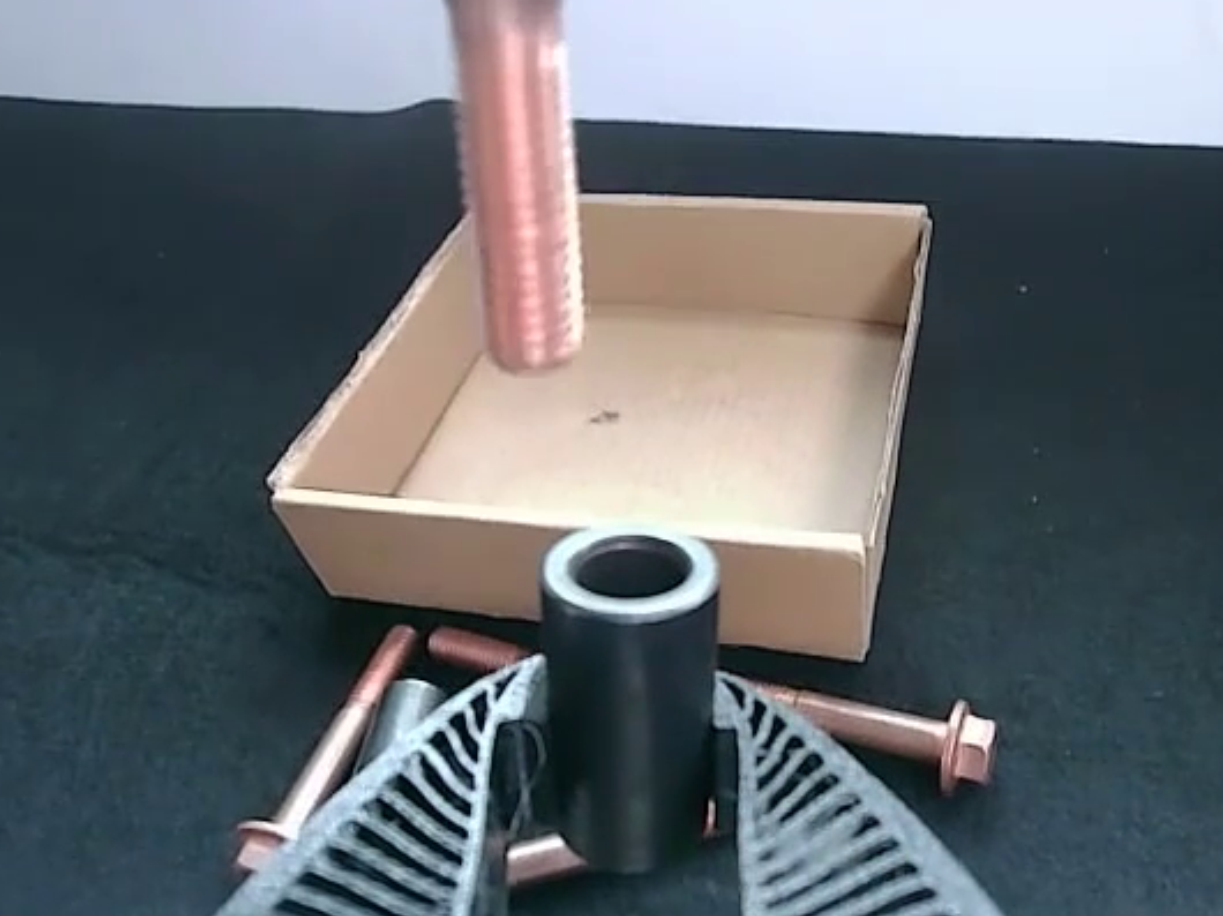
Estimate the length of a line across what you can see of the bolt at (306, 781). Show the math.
True span ~ 6.7 cm
Endpoints: (239, 869), (414, 643)
Span in the image = sqrt((414 - 239)**2 + (869 - 643)**2) = 286 px
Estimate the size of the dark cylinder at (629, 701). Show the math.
True span ~ 4.1 cm
Endpoints: (629, 527), (629, 873)
Span in the image = 873 - 527 = 346 px
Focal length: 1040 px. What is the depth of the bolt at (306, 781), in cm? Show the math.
Distance from the camera = focal length * true span / span in the image = 1040 * 6.7 / 286 = 24.4 cm
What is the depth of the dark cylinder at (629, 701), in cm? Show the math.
Distance from the camera = focal length * true span / span in the image = 1040 * 4.1 / 346 = 12.3 cm
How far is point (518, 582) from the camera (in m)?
0.273
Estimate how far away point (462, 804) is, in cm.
10.4
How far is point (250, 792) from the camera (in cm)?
26.1
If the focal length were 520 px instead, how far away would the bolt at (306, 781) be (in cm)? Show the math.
Distance from the camera = focal length * true span / span in the image = 520 * 6.7 / 286 = 12.2 cm
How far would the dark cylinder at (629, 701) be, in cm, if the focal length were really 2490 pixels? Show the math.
Distance from the camera = focal length * true span / span in the image = 2490 * 4.1 / 346 = 29.5 cm
